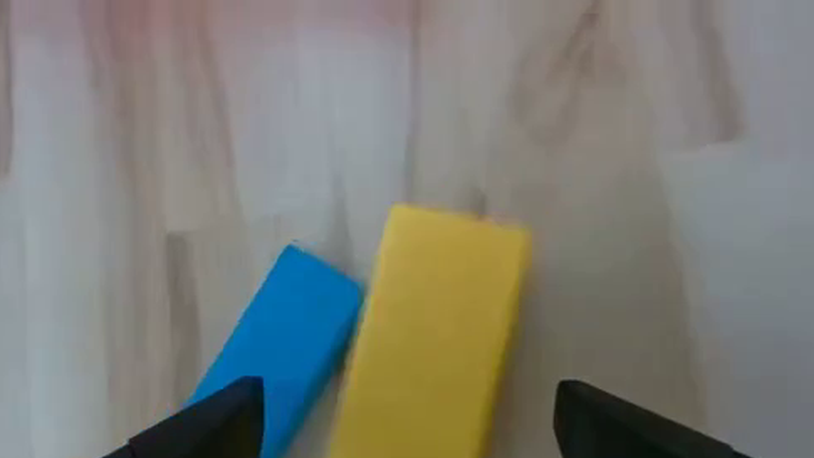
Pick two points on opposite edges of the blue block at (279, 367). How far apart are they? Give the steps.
Physical size ≈ 2.5 cm
Endpoints: (231, 337), (319, 392)
Size in pixels = √((319 - 231)² + (392 - 337)²) = 104 px
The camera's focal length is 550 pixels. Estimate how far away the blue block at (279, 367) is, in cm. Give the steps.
Distance = focal length × physical size / size in pixels = 550 × 2.5 / 104 = 13.2 cm
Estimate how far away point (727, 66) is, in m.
0.133
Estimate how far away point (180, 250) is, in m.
0.152
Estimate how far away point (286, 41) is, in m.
0.153
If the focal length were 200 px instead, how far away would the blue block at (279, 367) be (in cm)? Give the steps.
Distance = focal length × physical size / size in pixels = 200 × 2.5 / 104 = 4.8 cm
